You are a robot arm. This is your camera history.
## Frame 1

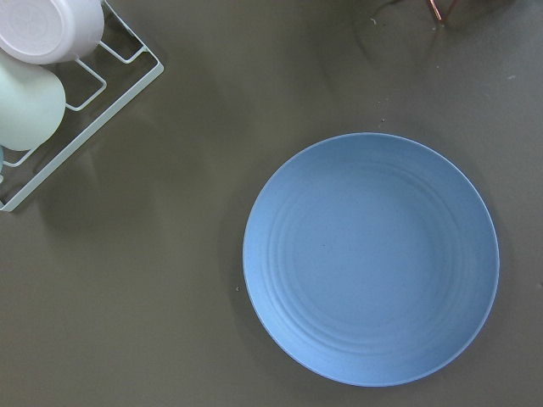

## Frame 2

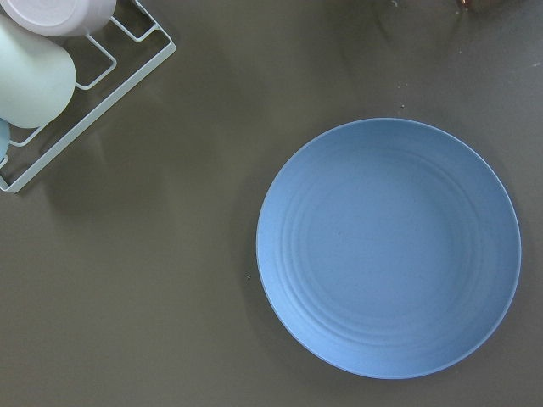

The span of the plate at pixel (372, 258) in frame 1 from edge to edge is 23 cm.
